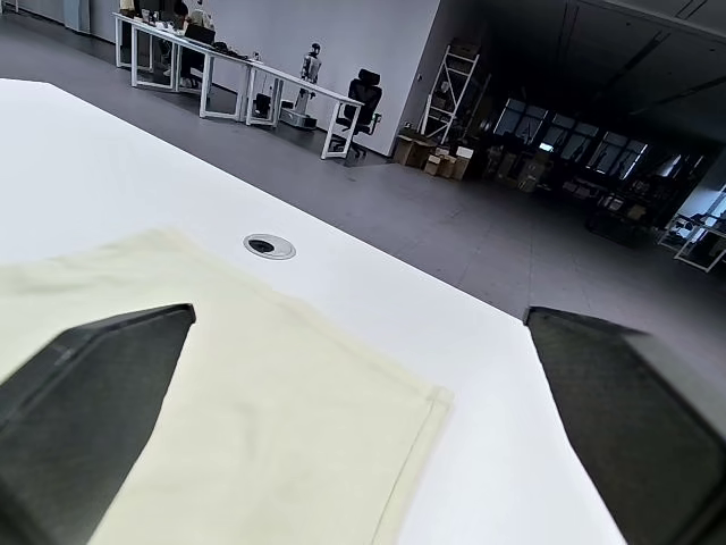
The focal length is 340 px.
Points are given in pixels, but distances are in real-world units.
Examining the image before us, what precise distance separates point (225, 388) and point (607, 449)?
0.680ft

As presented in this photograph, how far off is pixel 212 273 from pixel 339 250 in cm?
17.2

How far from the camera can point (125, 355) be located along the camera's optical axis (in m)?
0.069

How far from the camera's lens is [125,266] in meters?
0.292

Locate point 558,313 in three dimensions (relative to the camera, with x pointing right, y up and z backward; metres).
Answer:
(0.050, -0.005, -0.087)

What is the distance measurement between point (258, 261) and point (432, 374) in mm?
212

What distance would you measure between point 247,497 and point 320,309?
178 millimetres

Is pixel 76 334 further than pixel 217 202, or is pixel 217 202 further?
pixel 217 202

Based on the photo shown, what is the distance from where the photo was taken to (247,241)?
0.394 m

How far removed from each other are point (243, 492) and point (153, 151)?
559 millimetres

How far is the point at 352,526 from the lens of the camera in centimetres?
17.6

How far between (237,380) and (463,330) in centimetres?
23.6

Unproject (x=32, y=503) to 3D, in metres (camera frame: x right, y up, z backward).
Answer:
(-0.046, -0.029, -0.046)

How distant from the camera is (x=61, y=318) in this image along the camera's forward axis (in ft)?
0.746

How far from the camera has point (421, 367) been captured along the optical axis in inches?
11.67

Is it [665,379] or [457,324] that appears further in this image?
[457,324]

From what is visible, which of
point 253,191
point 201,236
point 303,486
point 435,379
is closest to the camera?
point 303,486

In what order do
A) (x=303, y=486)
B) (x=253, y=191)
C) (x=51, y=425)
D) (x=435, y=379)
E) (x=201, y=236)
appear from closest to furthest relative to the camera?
(x=51, y=425) < (x=303, y=486) < (x=435, y=379) < (x=201, y=236) < (x=253, y=191)

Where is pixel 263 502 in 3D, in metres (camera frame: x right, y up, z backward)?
(-0.049, -0.105, -0.173)

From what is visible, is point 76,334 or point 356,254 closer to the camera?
point 76,334

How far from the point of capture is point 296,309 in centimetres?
31.5

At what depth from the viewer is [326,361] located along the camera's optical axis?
26.8cm

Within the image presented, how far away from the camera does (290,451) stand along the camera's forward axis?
199 mm
